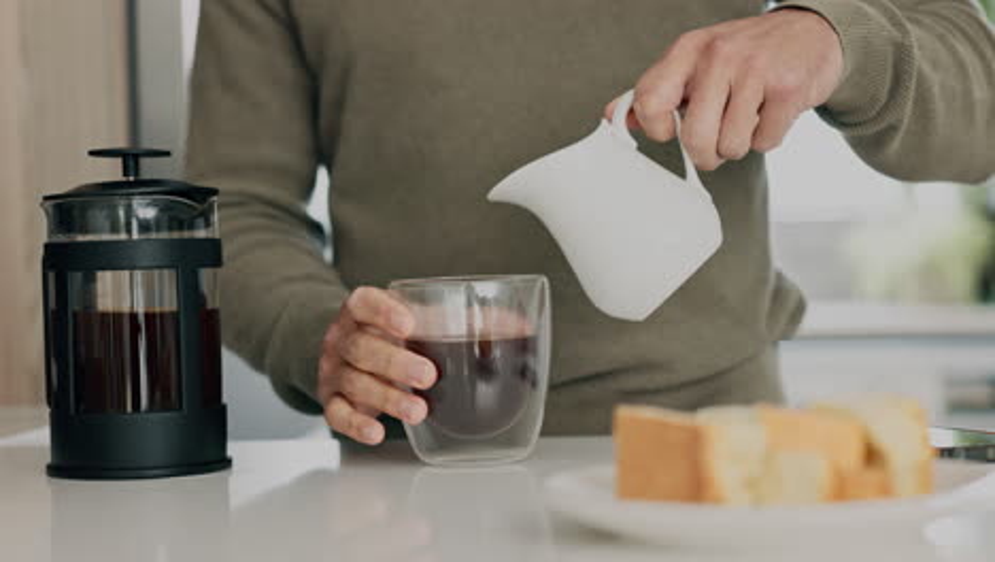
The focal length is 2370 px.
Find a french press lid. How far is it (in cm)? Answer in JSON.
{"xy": [132, 205], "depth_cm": 147.1}
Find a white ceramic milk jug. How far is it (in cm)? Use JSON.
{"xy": [619, 218], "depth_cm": 139.2}
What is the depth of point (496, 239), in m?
1.77
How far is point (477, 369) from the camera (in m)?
1.43
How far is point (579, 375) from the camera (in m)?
1.75
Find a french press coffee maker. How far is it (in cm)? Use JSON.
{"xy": [132, 328], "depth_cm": 146.2}
